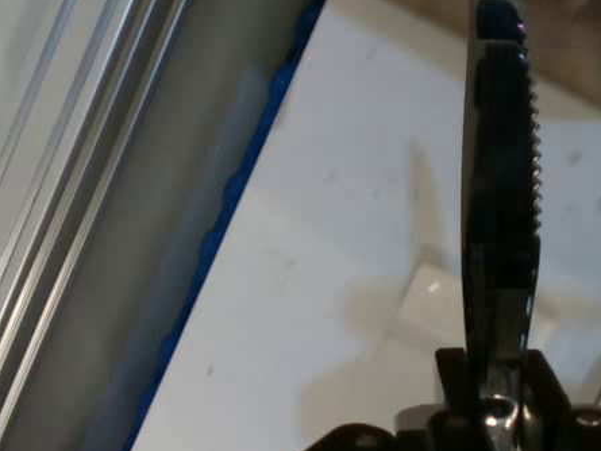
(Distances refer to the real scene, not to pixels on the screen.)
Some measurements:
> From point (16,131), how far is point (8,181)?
3.3 cm
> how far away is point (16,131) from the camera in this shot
54.3 cm
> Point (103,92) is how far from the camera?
52.8 cm
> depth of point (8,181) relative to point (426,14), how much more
10.6 cm
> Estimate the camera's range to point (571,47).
32.5 cm
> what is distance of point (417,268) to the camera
42.9 cm
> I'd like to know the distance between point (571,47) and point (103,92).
30.9 cm
